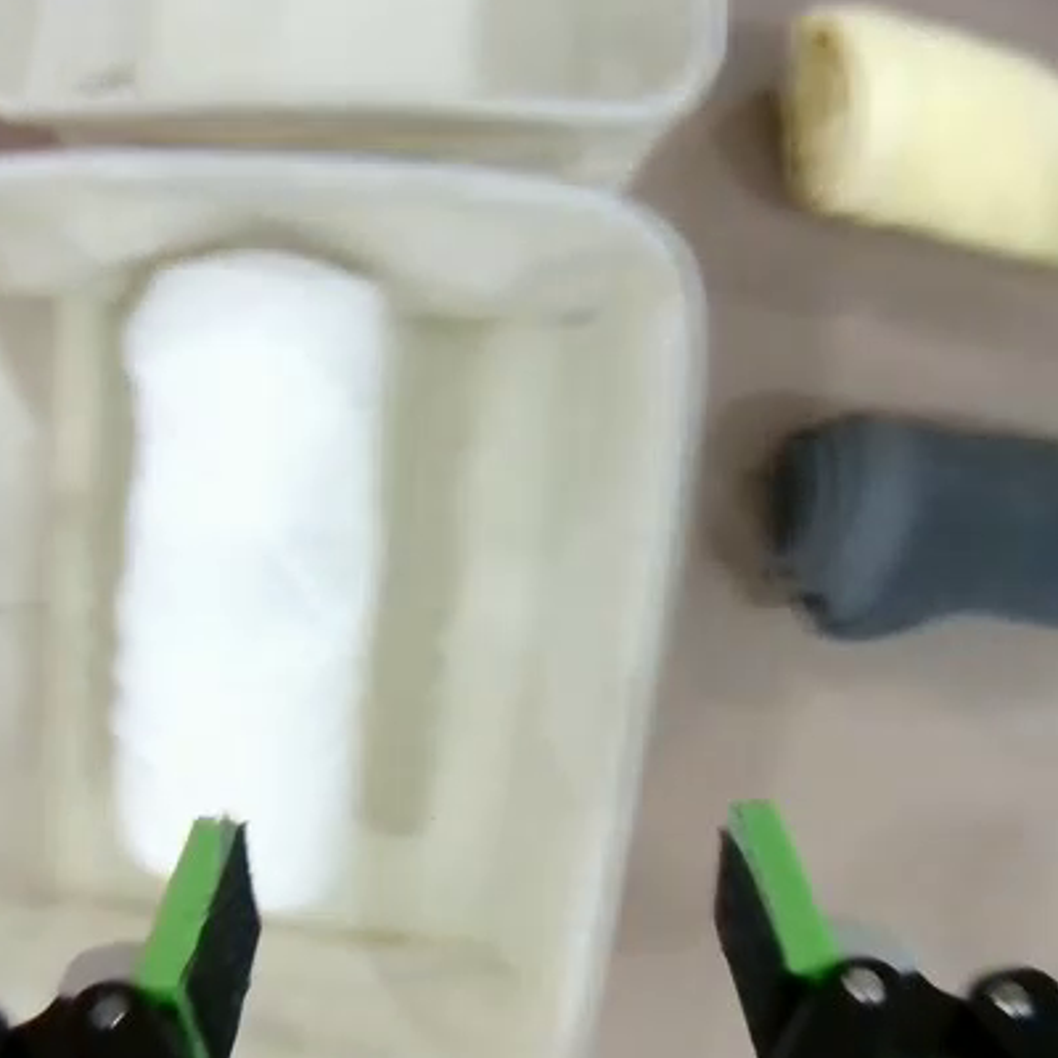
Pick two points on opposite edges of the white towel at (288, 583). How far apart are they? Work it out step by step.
True size ≈ 8.4 cm
Edge pixels: (123, 577), (377, 587)
Size in the image = √((377 - 123)² + (587 - 577)²) = 254 px
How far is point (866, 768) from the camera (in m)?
0.398
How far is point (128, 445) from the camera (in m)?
0.349
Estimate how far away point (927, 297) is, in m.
0.364
